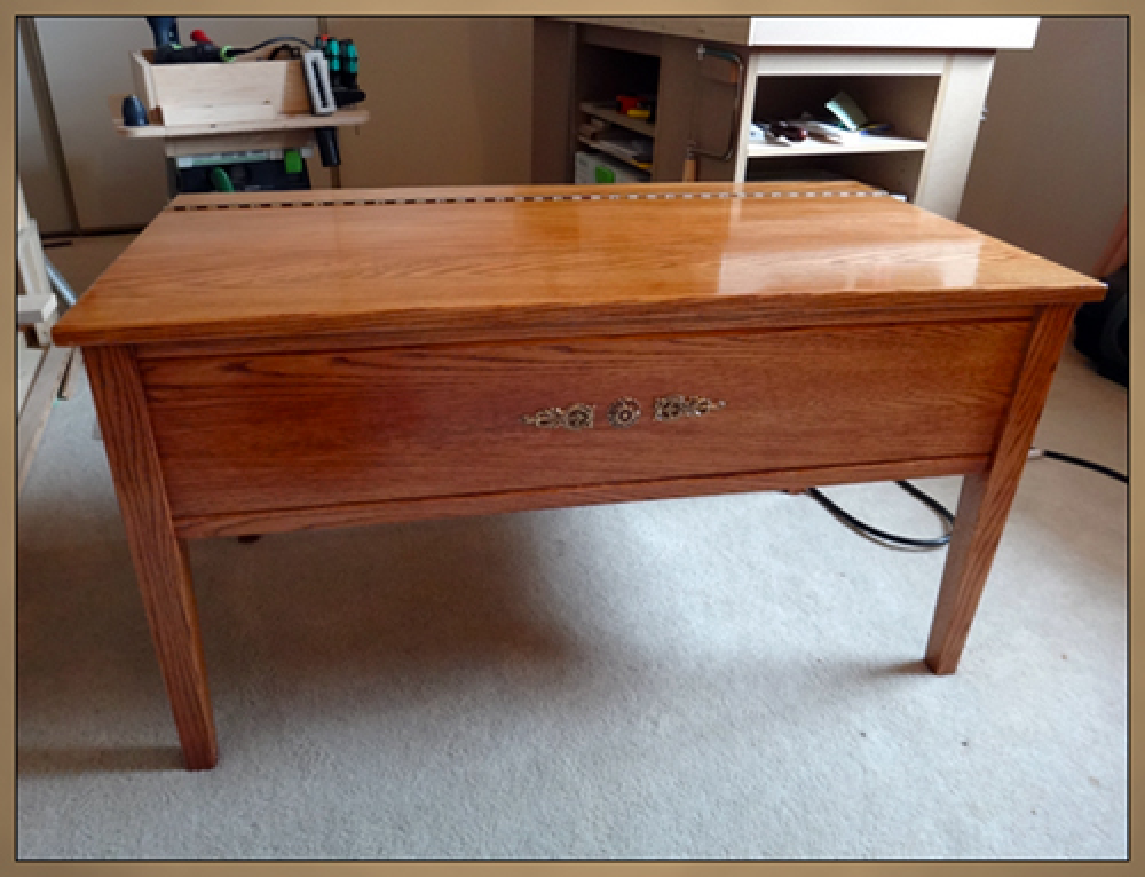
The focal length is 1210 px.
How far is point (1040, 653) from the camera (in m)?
1.70
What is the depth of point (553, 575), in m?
1.84
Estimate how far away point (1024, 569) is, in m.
1.88
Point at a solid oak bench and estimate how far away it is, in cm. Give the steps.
Location: (550, 367)
Edge pixels: (92, 385), (1100, 294)
Span in pixels = √((1100 - 92)² + (385 - 294)²) = 1012 px
Physical span ≈ 115.8 cm
Distance from the camera = focal length × physical span / span in pixels = 1210 × 115.8 / 1012 = 138.5 cm
